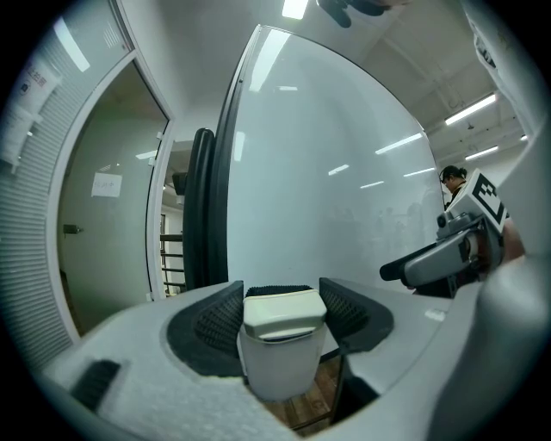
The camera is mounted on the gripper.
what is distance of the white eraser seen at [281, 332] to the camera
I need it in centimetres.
5.9
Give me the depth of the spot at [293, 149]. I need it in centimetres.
15.1
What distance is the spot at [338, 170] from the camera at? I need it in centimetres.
17.2
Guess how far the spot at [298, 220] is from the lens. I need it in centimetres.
14.6
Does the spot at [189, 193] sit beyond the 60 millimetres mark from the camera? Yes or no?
Yes.
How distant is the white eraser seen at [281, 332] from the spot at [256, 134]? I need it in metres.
0.184
